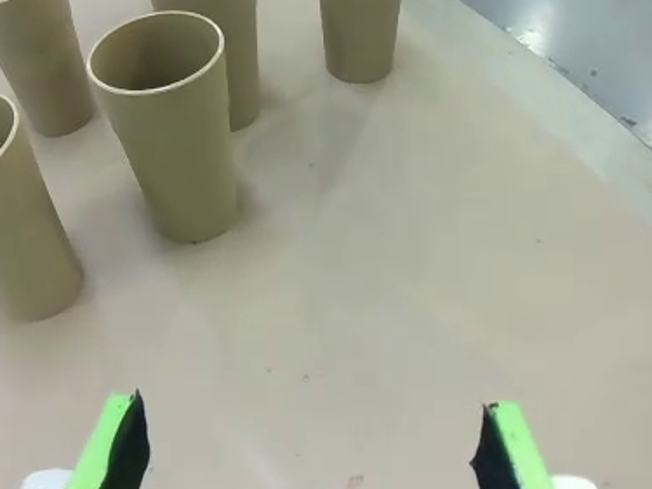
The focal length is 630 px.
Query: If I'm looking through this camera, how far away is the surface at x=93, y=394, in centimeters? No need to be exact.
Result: 40 centimeters
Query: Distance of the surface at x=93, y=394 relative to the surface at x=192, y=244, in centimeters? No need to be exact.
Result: 14 centimeters
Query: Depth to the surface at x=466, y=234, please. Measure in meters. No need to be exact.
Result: 0.48 meters
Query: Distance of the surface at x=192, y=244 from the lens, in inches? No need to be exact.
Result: 19 inches
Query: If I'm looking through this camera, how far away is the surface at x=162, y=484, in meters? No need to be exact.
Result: 0.37 meters
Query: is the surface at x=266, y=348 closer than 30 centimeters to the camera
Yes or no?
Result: no
